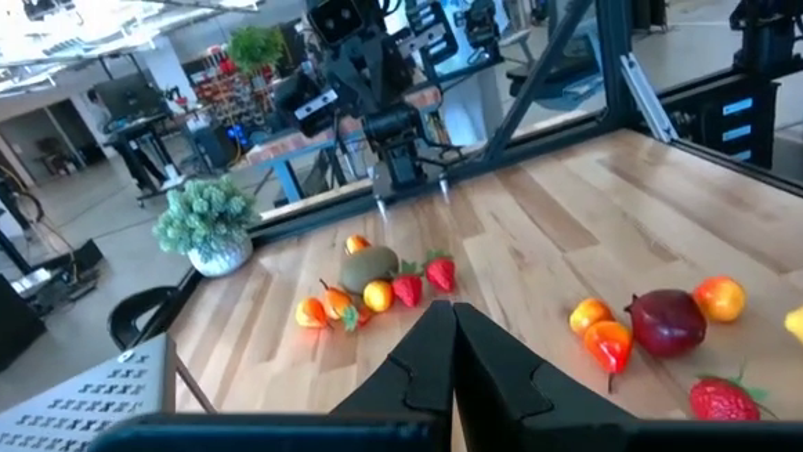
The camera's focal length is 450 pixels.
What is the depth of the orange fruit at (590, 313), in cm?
34.6
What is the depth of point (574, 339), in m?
0.363
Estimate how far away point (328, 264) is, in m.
0.639
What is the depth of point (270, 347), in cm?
49.5
